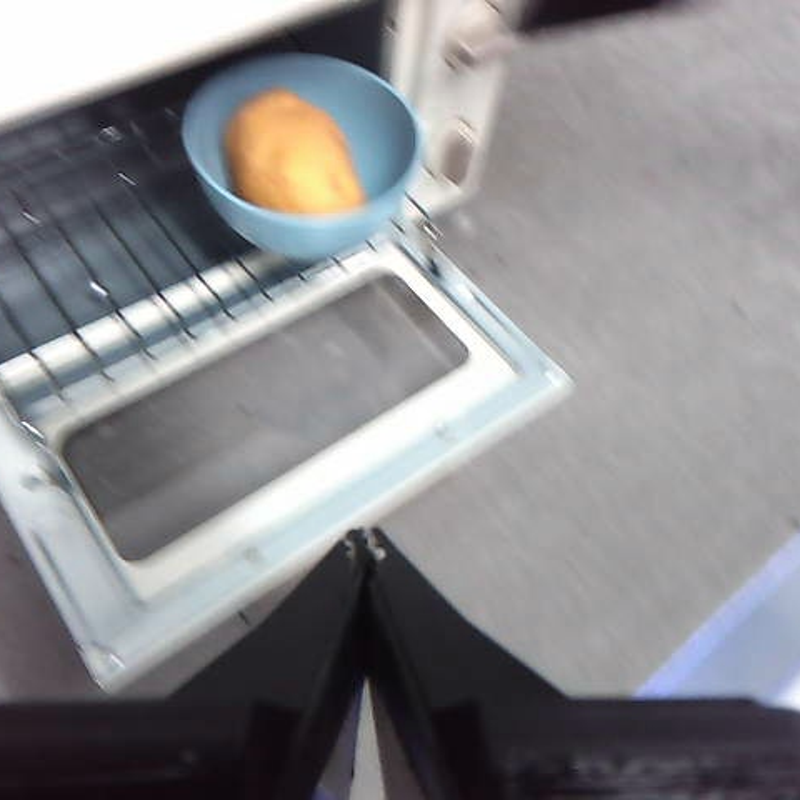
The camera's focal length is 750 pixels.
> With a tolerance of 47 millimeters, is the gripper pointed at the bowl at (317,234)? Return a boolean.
True
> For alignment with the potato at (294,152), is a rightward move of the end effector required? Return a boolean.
False
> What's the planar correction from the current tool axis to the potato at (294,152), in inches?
Left 1.5 inches, then up 2.1 inches
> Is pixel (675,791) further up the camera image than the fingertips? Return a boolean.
False
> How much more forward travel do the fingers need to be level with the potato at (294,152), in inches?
Approximately 12.0 inches
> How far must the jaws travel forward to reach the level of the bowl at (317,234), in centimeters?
Approximately 28.4 centimeters
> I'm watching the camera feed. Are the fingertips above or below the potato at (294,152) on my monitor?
Below
